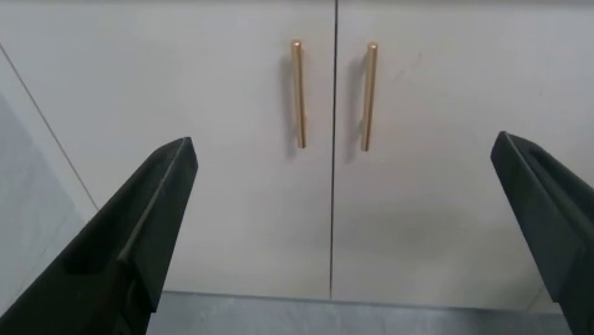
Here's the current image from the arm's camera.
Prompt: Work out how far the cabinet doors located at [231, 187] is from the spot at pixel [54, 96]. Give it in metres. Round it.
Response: 0.24 metres

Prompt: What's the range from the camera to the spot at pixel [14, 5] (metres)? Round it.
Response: 0.42 metres

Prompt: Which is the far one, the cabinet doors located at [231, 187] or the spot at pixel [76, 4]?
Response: The cabinet doors located at [231, 187]

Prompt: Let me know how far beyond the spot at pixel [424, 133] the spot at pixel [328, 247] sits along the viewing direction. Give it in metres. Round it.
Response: 0.18 metres

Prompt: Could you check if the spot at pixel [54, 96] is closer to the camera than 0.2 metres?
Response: No

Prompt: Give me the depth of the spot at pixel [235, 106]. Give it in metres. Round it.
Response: 0.48 metres

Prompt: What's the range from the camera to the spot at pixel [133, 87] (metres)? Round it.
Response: 0.48 metres

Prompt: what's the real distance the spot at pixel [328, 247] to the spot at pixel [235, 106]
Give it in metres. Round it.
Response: 0.30 metres

